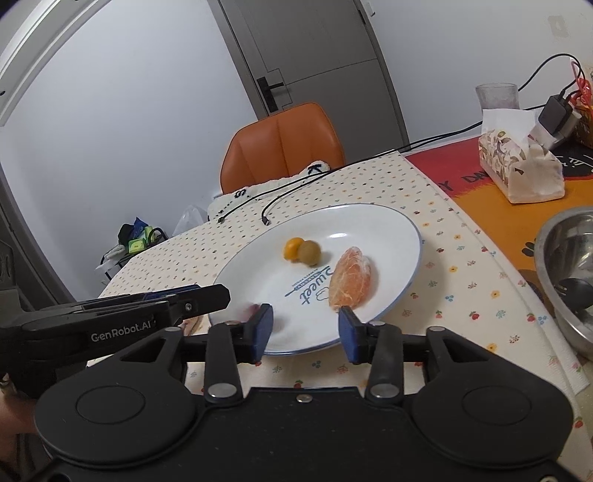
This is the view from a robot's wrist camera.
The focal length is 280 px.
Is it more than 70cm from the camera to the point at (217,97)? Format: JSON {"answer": true}
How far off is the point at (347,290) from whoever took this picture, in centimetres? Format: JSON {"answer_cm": 22.3}
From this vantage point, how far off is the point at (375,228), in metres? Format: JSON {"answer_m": 0.282}
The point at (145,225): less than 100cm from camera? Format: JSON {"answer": false}
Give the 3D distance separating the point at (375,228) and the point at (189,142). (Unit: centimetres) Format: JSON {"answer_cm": 174.3}
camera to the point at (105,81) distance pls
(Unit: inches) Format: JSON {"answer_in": 52.7}
